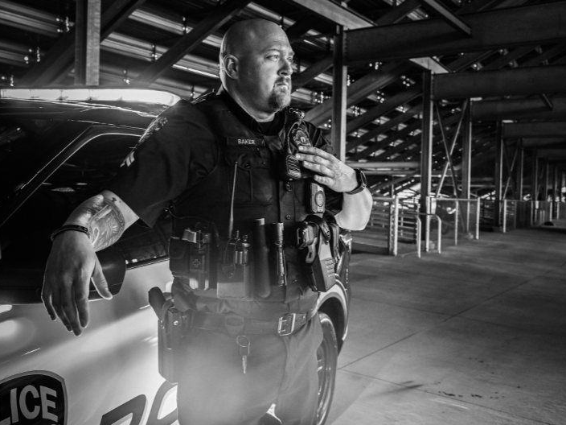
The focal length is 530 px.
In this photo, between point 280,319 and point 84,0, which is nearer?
point 280,319

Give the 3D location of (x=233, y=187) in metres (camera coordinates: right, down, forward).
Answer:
(-0.15, -0.08, 1.62)

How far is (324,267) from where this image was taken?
1.75 metres

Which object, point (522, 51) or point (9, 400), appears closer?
point (9, 400)

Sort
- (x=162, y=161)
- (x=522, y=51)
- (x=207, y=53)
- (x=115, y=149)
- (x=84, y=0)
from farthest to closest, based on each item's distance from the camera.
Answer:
1. (x=522, y=51)
2. (x=207, y=53)
3. (x=84, y=0)
4. (x=115, y=149)
5. (x=162, y=161)

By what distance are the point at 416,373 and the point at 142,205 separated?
2844 mm

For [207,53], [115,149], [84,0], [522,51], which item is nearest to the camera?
[115,149]

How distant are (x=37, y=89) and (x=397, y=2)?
10308 millimetres

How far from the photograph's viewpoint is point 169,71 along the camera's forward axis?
1150cm

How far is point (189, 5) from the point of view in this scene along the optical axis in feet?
29.2

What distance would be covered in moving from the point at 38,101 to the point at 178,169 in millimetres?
923

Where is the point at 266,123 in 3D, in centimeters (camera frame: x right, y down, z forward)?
(-6, -31, 182)

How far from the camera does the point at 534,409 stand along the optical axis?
3.16m

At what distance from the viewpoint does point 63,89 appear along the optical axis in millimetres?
2266

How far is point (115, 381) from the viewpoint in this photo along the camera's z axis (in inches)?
65.3

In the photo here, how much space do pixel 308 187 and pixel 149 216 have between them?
54 cm

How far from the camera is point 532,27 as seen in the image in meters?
8.10

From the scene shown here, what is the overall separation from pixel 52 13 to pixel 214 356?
26.3 ft

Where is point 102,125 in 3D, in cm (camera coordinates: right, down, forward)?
(-66, -32, 191)

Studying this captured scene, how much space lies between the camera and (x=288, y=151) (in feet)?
5.50

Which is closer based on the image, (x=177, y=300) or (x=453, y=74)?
(x=177, y=300)

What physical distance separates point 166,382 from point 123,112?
41.6 inches

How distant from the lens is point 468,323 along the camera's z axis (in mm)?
5136
